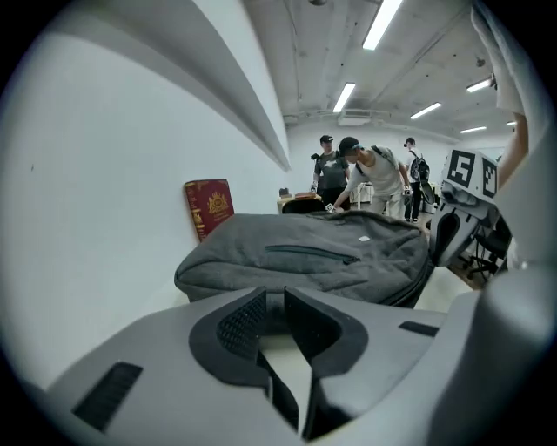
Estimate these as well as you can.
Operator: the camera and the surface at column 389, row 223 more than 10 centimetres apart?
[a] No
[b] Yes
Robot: b
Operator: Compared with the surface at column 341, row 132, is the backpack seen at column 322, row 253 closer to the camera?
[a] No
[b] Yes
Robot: b
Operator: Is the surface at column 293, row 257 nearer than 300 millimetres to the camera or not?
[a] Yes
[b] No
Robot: a
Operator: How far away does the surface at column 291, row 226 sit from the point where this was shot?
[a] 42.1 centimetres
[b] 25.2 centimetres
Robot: b
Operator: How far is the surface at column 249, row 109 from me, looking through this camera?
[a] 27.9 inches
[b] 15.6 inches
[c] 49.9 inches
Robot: a
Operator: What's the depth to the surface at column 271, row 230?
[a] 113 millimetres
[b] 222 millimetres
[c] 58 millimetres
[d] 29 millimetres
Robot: b
